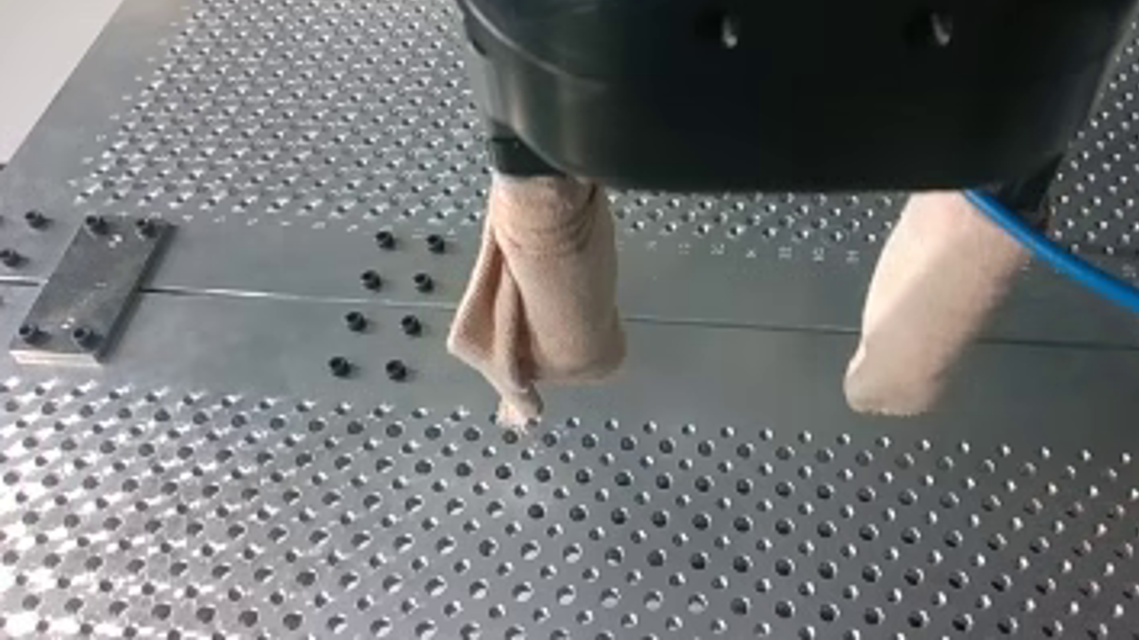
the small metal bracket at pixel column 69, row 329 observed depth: 21.0 inches
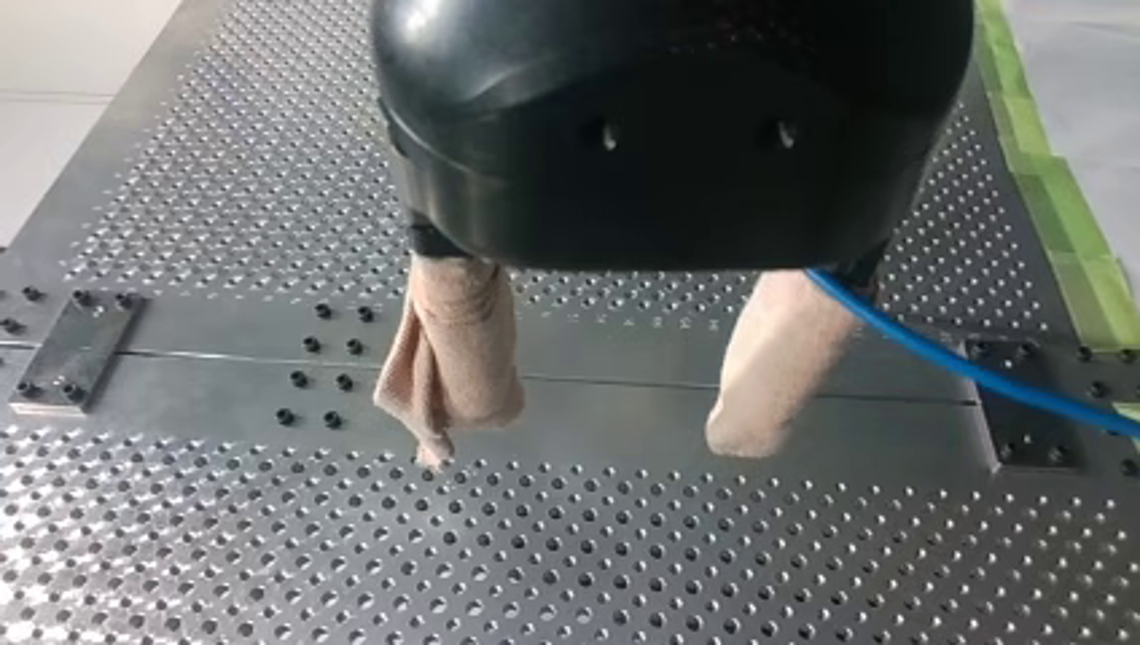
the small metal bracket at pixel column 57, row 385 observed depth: 21.0 inches
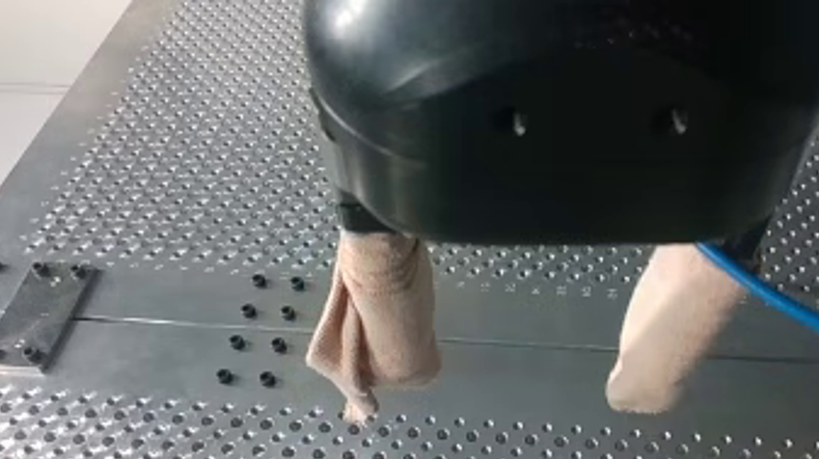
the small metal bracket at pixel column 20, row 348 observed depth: 21.0 inches
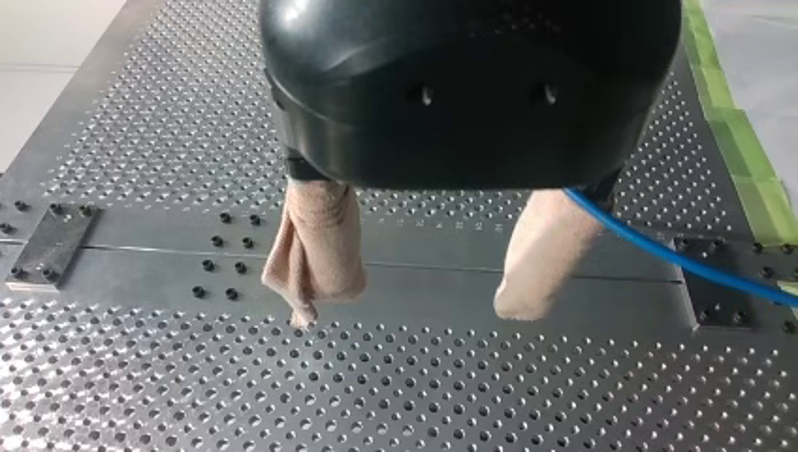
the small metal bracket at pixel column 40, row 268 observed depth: 21.0 inches
